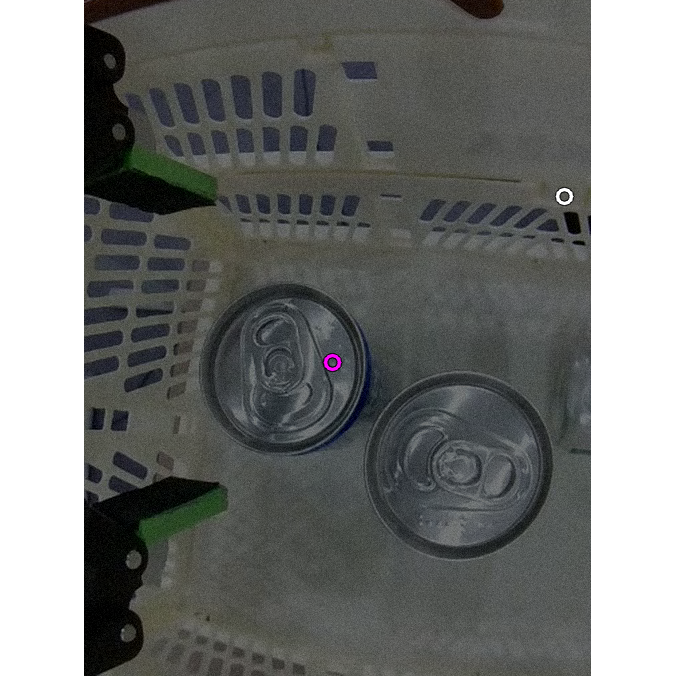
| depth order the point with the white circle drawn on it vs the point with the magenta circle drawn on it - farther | The point with the white circle drawn on it. |
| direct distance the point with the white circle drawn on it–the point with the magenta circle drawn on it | 12 cm. |
